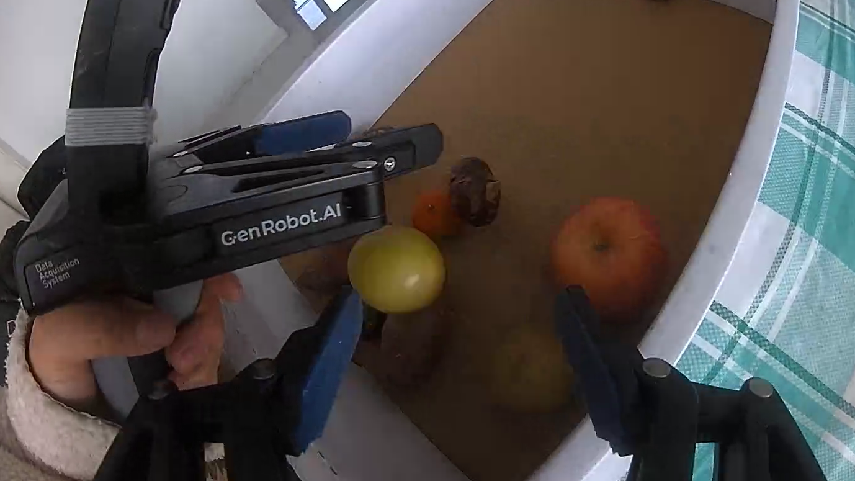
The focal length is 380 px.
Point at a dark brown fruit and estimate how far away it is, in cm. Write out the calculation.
Pixel: (473, 189)
Opposite edges: (470, 224), (479, 158)
Span in the image = √((479 - 470)² + (224 - 158)²) = 67 px
True span ≈ 4.0 cm
Depth = focal length × true span / span in the image = 380 × 4.0 / 67 = 22.7 cm
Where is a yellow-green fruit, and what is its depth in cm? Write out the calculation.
Pixel: (394, 265)
Opposite edges: (351, 283), (441, 255)
Span in the image = √((441 - 351)² + (283 - 255)²) = 94 px
True span ≈ 5.6 cm
Depth = focal length × true span / span in the image = 380 × 5.6 / 94 = 22.6 cm
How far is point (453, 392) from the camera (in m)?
0.214
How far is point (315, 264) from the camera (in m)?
0.288
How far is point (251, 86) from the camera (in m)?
1.740
